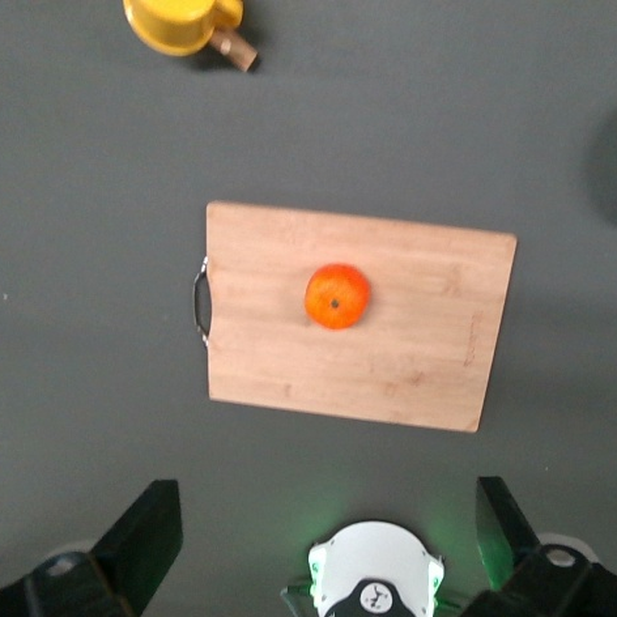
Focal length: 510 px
If you stood where the camera is, facing the same way, which way, right or left, would you turn your head to look straight at the wooden cutting board at pixel 412,365? Answer: Right.
Say someone nudges the wooden cutting board at pixel 412,365 straight toward the middle of the picture. Would it slide left or right? Answer: Left.
